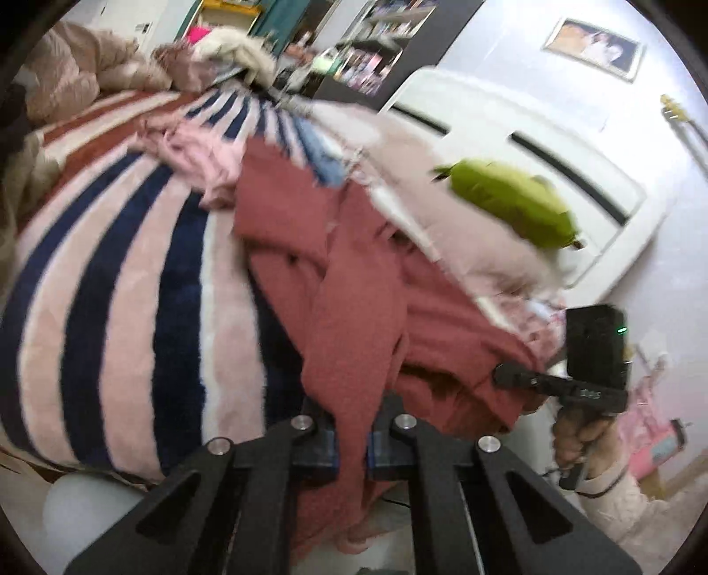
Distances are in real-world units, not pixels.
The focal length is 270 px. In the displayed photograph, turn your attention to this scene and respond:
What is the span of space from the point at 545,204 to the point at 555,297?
0.266m

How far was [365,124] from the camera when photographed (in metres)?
0.957

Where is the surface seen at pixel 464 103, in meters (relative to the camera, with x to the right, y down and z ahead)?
(0.499, -0.879, 0.910)

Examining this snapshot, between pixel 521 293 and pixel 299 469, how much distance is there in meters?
0.617

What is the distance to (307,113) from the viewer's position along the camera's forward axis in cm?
104.2

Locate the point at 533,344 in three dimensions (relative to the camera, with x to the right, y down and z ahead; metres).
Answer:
(0.340, 0.085, 0.426)

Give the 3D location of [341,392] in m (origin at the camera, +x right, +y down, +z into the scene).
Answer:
(-0.004, 0.031, 0.086)

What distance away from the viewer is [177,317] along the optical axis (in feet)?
0.512

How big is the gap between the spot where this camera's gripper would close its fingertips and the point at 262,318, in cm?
9.6

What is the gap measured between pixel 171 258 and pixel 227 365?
0.106 metres

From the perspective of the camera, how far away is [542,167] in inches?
26.05

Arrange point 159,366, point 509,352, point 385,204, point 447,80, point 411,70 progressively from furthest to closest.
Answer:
point 411,70 > point 447,80 > point 385,204 > point 509,352 > point 159,366

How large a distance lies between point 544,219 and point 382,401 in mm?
612

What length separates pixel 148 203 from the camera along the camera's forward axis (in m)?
0.211

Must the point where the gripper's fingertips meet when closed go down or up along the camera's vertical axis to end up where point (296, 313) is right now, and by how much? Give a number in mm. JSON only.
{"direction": "up", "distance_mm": 26}

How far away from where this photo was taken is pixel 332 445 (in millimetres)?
74

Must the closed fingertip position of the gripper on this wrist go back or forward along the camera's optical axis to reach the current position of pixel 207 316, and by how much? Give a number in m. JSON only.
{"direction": "forward", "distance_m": 0.040}

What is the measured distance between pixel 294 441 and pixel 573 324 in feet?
1.008

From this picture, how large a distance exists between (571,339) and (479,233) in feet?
0.986

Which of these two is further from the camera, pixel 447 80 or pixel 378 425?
pixel 447 80

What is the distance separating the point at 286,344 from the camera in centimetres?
19.0

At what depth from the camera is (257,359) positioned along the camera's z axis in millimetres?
169

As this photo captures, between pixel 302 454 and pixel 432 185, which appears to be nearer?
pixel 302 454

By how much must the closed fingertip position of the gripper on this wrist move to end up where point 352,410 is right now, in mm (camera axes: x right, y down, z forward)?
(0, 1, -48)

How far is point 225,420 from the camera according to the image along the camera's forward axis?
13.4cm

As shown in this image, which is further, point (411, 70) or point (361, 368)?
point (411, 70)

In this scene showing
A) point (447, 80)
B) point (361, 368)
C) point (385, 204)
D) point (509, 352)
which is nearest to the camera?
point (361, 368)
